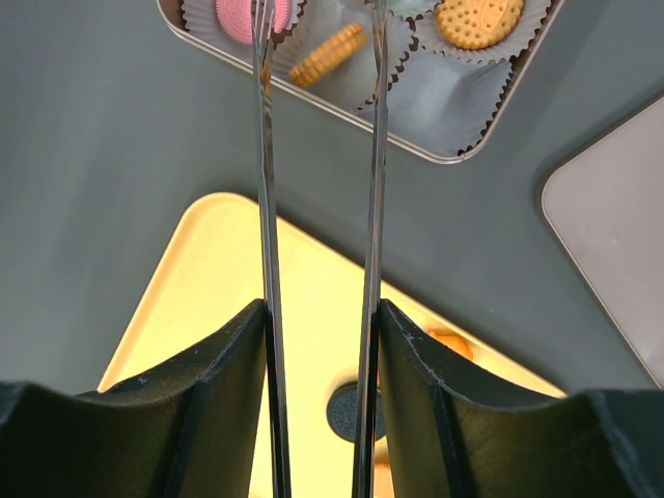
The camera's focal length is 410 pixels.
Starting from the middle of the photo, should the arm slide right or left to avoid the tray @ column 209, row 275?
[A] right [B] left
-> A
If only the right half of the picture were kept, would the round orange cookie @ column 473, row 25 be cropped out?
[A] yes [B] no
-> B
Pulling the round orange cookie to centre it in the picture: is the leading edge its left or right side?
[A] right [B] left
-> B
